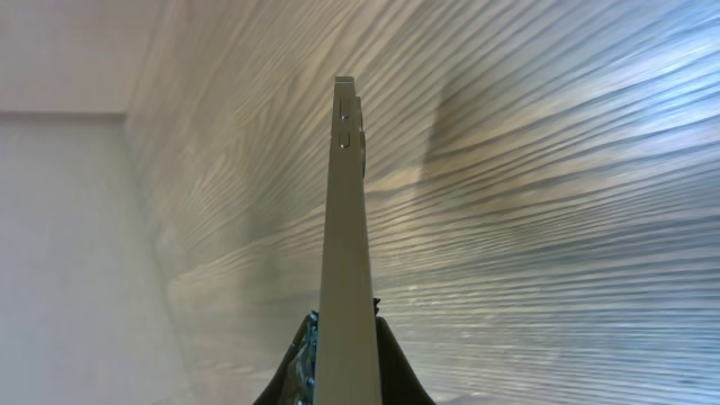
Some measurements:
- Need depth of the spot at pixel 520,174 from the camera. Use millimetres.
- 200 mm.
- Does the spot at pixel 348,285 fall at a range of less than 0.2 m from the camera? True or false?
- True
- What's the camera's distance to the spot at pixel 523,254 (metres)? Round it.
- The depth is 0.21 m.
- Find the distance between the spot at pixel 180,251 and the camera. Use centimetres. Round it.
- Roughly 67 cm from the viewpoint.
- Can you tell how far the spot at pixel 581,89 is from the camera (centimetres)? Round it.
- About 17 cm.
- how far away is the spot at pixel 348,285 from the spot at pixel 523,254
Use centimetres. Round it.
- It's about 16 cm.
